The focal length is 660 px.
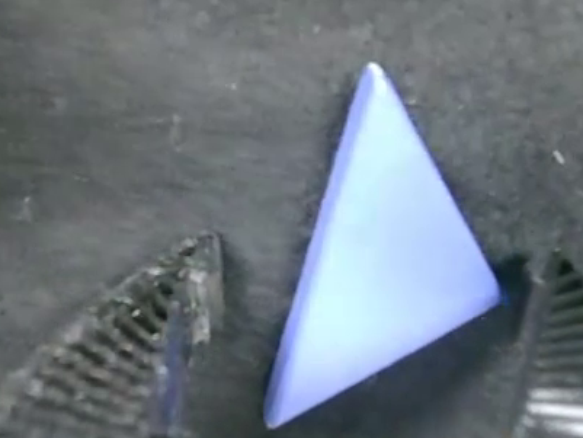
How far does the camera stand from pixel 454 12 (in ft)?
0.370

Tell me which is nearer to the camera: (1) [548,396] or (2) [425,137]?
(1) [548,396]

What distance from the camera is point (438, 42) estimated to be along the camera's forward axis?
11.4cm

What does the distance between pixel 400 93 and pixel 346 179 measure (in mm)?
19

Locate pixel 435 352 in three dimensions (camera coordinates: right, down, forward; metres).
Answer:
(0.028, 0.026, 0.134)

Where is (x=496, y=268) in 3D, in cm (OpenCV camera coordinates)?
(3.9, 0.9, 13.0)

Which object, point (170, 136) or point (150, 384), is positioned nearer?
point (150, 384)

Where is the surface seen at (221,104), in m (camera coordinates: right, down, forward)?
(-0.012, -0.020, 0.112)

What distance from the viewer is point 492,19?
114 millimetres

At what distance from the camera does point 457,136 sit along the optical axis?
0.394 feet

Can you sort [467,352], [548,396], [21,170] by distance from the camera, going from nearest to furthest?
[548,396], [21,170], [467,352]

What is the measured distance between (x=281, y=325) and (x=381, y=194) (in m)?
0.033

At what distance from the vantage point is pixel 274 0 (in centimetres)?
10.8

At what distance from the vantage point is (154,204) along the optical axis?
116 mm

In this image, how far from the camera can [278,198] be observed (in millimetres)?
119

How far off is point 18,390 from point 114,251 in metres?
0.034

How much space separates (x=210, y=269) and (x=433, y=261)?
1.51 inches

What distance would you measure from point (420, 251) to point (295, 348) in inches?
1.12

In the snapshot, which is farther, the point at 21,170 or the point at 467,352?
the point at 467,352

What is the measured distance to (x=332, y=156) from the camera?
0.386ft

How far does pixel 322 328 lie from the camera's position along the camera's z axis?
11.8 centimetres

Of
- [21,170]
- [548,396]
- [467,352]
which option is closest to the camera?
[548,396]

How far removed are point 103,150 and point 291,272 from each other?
4.1 cm
